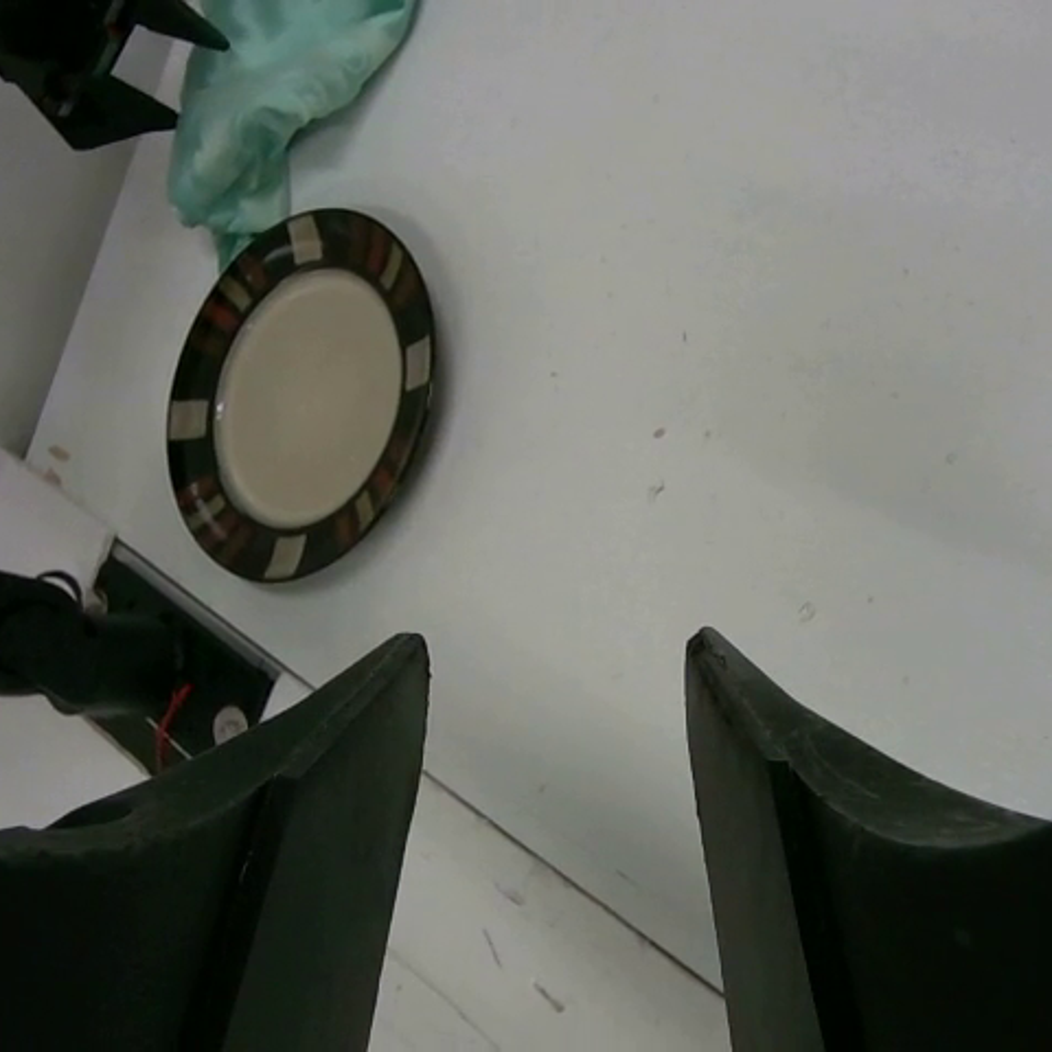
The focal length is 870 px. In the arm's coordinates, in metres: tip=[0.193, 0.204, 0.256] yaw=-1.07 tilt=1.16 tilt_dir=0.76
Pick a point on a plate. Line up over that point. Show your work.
Plate: at (305, 371)
Where the gripper would land: (874, 684)
Gap right in the picture ≈ -0.315 m
Gap up in the picture ≈ 0.195 m
Picture right, in the arm's axes = (cos(yaw), sin(yaw)) = (cos(-1.07), sin(-1.07)) = (0.480, -0.877)
Picture up, in the arm's axes = (-sin(yaw), cos(yaw)) = (0.877, 0.480)
Move = gap right × picture right + gap up × picture up = -0.315 × (0.480, -0.877) + 0.195 × (0.877, 0.480) = (0.020, 0.370) m
New position = tip + move = (0.193, 0.204) + (0.020, 0.370) = (0.213, 0.574) m
Length of the move = √(0.020² + 0.370²) = 0.371 m
Lined up before moving (within 0.02 m)? 0.371 ≥ 0.02, so no
